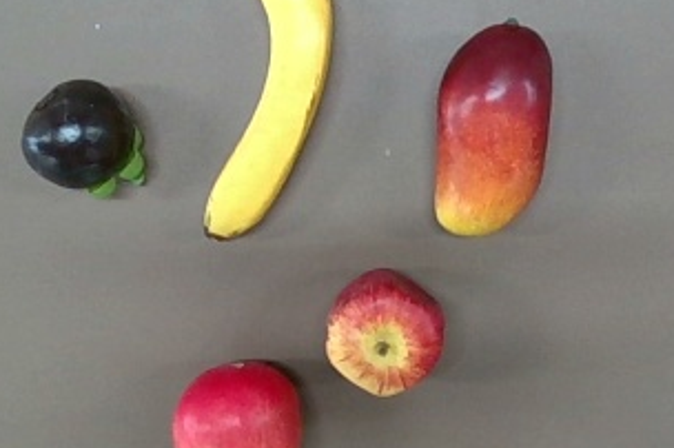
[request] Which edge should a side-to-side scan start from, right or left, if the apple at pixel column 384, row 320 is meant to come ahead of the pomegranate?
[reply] right
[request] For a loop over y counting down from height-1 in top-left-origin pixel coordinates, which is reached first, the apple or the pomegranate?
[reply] the pomegranate
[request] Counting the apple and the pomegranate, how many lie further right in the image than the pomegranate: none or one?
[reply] one
